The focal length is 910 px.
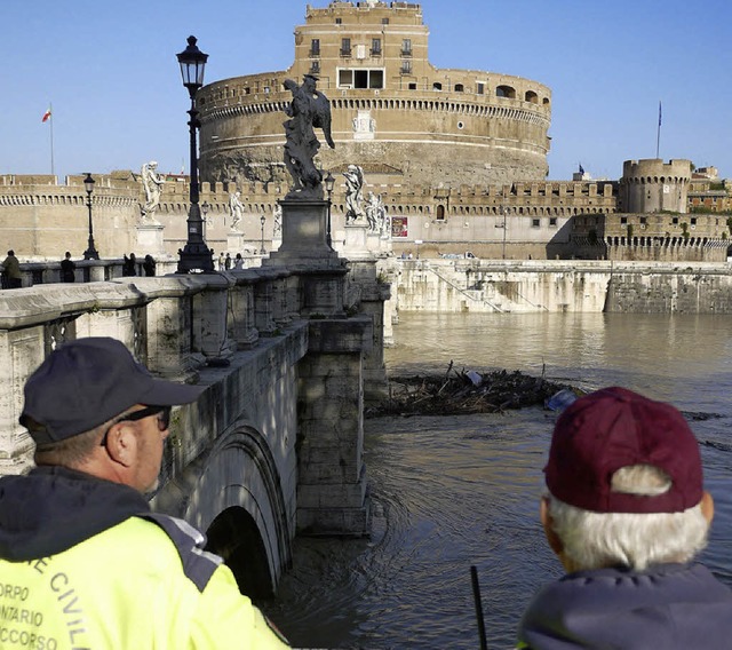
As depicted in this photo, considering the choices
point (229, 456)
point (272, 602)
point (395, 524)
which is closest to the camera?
point (229, 456)

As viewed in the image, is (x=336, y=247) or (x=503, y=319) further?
(x=503, y=319)

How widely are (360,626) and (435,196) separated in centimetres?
6238

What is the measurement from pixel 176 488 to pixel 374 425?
1543 centimetres

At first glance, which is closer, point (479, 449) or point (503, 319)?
point (479, 449)

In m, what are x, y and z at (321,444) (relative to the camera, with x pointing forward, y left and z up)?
(11.17, 0.54, -1.47)

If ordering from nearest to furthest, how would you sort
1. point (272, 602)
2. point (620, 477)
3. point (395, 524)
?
point (620, 477)
point (272, 602)
point (395, 524)

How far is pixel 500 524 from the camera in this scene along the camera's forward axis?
13.2 metres

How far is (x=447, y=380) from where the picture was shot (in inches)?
998

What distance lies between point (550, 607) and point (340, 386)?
944 centimetres

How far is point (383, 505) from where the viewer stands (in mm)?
13781

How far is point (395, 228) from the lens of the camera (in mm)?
69000

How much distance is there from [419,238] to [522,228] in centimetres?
812

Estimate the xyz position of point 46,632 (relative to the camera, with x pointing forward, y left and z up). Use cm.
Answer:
(180, 63, -61)

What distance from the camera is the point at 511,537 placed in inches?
494

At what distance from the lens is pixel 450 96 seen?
7756cm

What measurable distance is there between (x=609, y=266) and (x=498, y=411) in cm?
3743

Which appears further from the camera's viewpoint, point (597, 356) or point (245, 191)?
point (245, 191)

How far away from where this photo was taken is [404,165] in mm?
77312

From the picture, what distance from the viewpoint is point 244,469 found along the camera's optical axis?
24.1 ft

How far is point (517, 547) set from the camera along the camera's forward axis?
12078 mm

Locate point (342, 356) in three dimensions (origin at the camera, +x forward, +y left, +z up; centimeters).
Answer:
(1117, 29, -39)

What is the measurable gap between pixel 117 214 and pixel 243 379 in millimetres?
59855
